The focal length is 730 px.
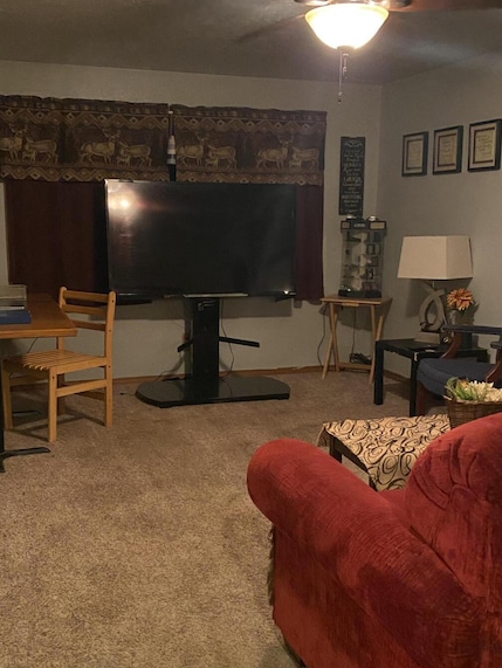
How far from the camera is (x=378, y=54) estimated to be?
4761mm

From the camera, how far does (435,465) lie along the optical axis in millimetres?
1312

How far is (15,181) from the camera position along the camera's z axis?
512 centimetres

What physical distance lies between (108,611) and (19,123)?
12.2 feet

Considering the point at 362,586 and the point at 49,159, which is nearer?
the point at 362,586

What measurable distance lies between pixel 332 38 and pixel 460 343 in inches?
91.2

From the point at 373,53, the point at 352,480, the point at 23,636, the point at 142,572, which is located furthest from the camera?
the point at 373,53

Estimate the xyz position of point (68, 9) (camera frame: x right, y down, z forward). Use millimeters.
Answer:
(-933, -1653, 3689)

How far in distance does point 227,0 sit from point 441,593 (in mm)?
3099

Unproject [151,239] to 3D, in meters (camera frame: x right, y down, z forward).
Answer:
(-0.72, -0.68, 5.19)

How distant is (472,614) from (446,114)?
15.1 ft

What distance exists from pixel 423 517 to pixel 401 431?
165 cm

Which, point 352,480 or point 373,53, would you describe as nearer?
point 352,480

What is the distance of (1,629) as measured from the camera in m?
2.30

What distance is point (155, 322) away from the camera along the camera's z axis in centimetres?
567

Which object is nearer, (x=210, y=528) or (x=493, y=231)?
(x=210, y=528)

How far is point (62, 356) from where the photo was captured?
441 cm

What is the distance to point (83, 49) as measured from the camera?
4.60 m

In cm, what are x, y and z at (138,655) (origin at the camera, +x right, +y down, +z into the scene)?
(-34, 99, 219)

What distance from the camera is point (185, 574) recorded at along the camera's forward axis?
268cm

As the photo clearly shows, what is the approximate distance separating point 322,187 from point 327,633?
4.54 m

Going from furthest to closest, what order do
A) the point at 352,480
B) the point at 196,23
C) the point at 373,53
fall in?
the point at 373,53 > the point at 196,23 > the point at 352,480

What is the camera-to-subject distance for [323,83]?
582 centimetres
